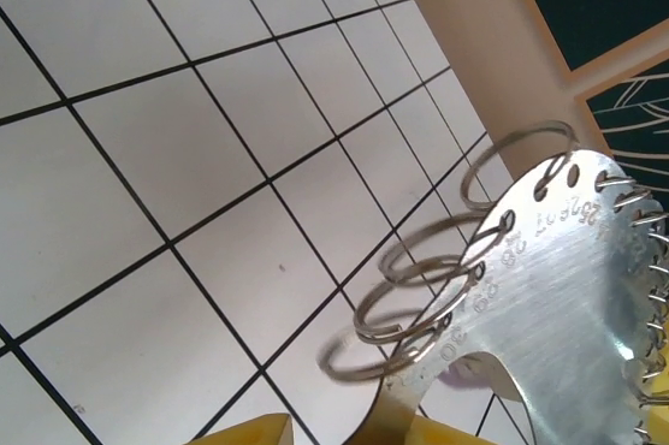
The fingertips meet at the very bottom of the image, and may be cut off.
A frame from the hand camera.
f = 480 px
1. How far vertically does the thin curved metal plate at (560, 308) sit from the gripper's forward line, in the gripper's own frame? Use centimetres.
Up by 1.5 centimeters
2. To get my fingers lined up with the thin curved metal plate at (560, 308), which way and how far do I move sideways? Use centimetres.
Right by 5.0 centimeters
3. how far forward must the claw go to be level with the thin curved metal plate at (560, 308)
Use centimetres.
2.3 centimeters
